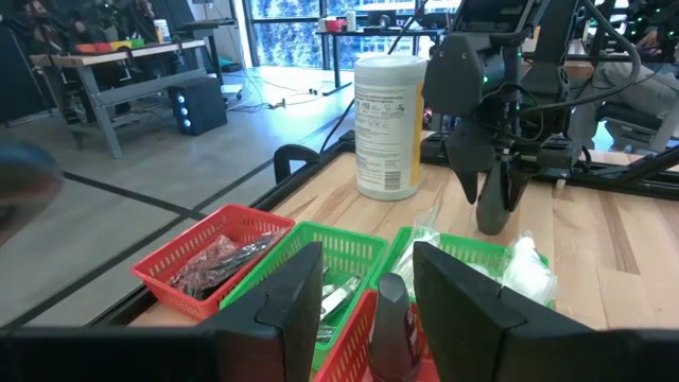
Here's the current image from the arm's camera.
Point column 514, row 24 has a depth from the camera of thirty-four centimetres.
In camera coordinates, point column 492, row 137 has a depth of thirty-six centimetres.
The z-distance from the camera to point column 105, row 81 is three hundred eleven centimetres.
